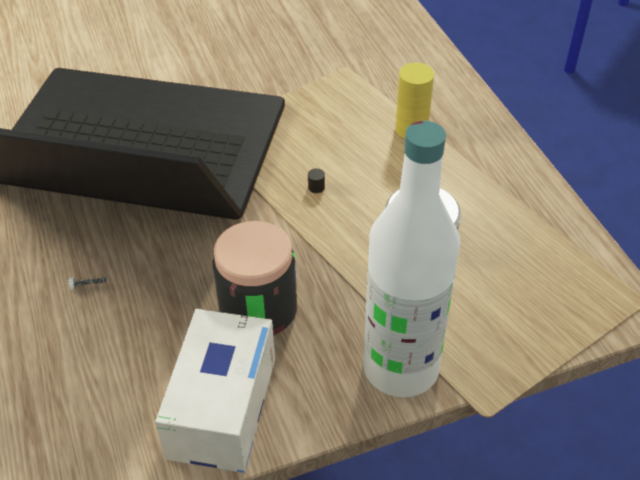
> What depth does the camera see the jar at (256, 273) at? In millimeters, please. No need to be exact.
829
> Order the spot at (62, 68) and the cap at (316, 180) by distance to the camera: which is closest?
cap at (316, 180)
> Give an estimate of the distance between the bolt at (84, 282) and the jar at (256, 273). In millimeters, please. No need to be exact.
224
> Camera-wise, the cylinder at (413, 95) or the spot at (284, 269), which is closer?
spot at (284, 269)
